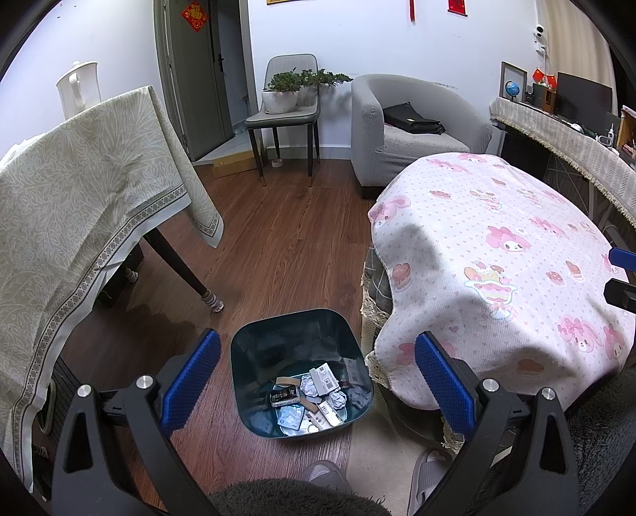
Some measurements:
(1) The point at <183, 445> and the point at <426, 369>: which is further from the camera?
Solution: the point at <183, 445>
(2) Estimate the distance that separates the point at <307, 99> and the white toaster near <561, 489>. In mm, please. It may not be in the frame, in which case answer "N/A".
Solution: N/A
(3) Give the pixel coordinates of the grey armchair. It may not be in the frame, in which case answer "N/A".
Solution: <413, 131>
(4) Compute the depth of the dark teal trash bin in camera coordinates. In mm, please. It may not be in the frame, in which case answer "N/A".
Solution: 489mm
